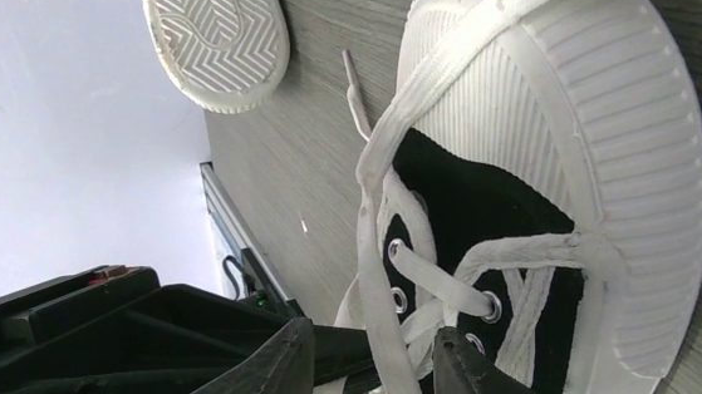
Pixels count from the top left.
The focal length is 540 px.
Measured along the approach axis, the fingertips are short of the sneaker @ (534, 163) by 12 millimetres.
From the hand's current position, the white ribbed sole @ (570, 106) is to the right.
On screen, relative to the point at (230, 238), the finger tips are lower.
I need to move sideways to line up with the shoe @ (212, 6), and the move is 96 millimetres to the left.
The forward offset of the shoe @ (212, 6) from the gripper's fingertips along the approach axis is 231 millimetres.
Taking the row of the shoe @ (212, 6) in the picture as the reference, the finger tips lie below it.
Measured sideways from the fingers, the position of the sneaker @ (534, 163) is 36 millimetres to the right.
